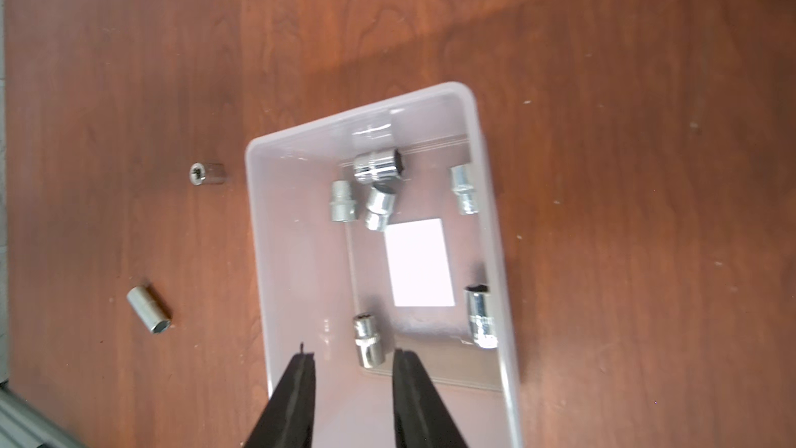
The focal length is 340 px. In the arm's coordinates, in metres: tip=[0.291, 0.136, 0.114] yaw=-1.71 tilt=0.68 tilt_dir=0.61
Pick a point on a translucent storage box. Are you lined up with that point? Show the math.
Translucent storage box: pixel (302, 249)
Spot straight below the gripper: (450, 281)
Gap right in the image ≈ -0.073 m
Gap up in the image ≈ 0.016 m
Image right, in the arm's axes = (cos(yaw), sin(yaw)) = (cos(-1.71), sin(-1.71)) = (-0.139, -0.990)
Image up, in the arm's axes = (-sin(yaw), cos(yaw)) = (0.990, -0.139)
Move = gap right × image right + gap up × image up = -0.073 × (-0.139, -0.990) + 0.016 × (0.990, -0.139) = (0.026, 0.070) m
Target = tip + move = (0.291, 0.136) + (0.026, 0.070) = (0.317, 0.206) m
Distance to move = √(0.026² + 0.070²) = 0.075 m
Lined up (within 0.02 m)? 0.075 ≥ 0.02, so no
